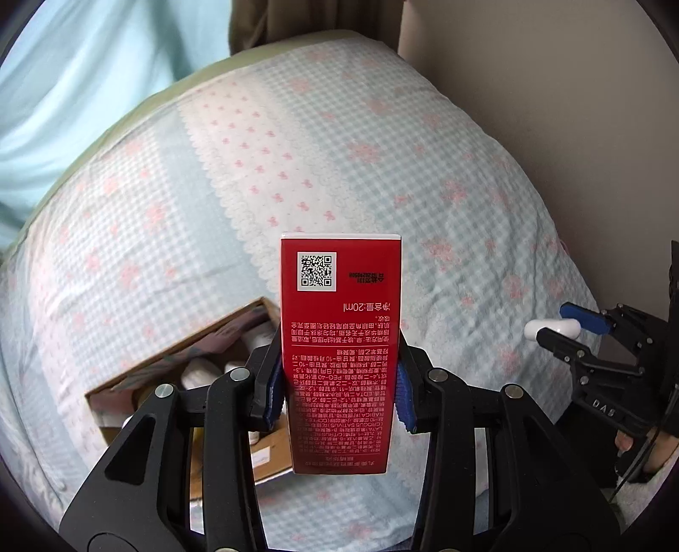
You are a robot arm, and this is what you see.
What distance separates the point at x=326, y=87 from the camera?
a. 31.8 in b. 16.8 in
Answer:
b
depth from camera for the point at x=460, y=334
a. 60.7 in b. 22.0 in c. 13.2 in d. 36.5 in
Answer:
c
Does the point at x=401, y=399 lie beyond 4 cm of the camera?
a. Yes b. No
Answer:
a
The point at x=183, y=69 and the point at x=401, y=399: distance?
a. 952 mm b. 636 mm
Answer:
a
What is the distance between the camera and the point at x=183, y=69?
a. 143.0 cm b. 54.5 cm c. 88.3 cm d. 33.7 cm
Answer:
b
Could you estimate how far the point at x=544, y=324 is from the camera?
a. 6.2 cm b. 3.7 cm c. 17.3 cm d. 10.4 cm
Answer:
c
